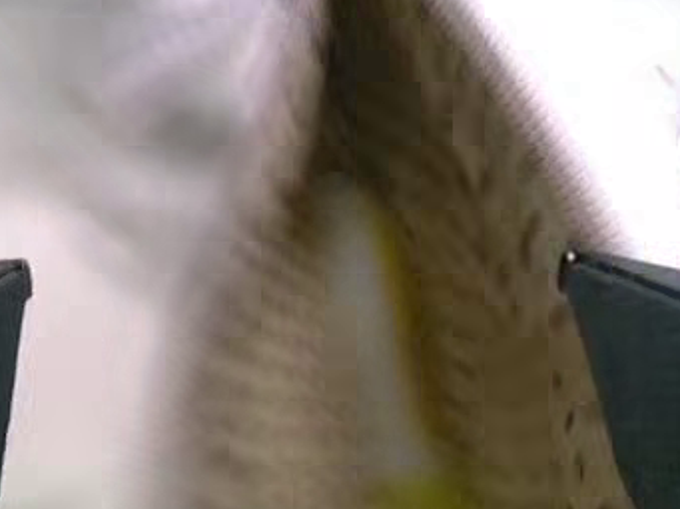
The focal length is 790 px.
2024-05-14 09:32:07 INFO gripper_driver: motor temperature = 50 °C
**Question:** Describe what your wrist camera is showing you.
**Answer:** Two dark gripper jaws stand apart at the left and right edges. Between them is a blurry brown, textured surface with dark flecks, which seems very close to the camera, with a pale strip and some yellow in the middle. The background on both sides is mostly bright and whitish.

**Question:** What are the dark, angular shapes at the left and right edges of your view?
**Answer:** They are the jaws of my gripper.

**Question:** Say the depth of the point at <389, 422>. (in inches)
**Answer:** 7 inches.

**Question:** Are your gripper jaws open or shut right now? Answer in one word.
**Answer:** Open

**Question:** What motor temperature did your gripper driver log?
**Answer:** 50 °C

